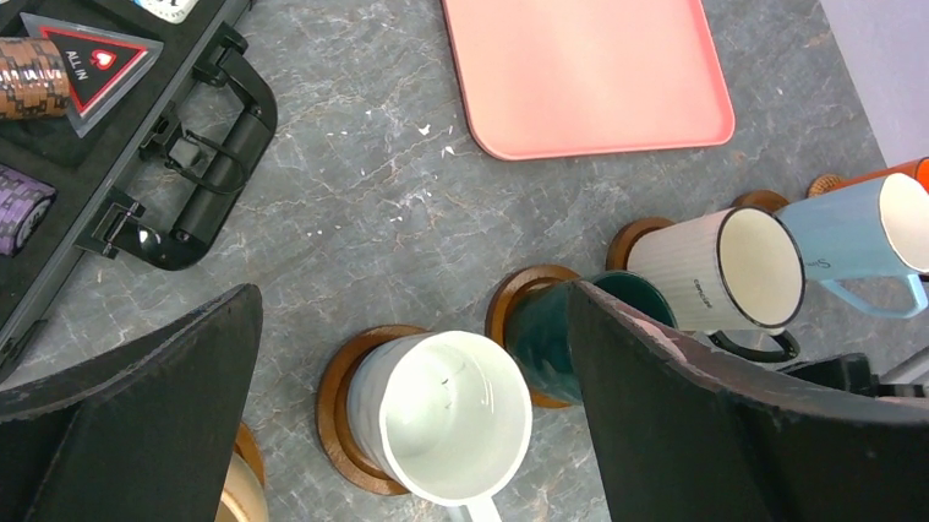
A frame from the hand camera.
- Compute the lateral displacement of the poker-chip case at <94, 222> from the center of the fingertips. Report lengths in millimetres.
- left: 167 millimetres
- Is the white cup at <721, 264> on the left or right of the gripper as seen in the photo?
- right
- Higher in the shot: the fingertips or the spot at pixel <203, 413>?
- the fingertips
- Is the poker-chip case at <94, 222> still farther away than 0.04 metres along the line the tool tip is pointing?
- yes
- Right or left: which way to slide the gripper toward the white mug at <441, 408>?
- right
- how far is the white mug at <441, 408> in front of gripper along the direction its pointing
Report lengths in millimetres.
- 55 millimetres
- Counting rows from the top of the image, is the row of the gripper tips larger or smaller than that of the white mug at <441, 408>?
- smaller
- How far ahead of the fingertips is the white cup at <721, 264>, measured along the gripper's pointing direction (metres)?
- 0.13 metres
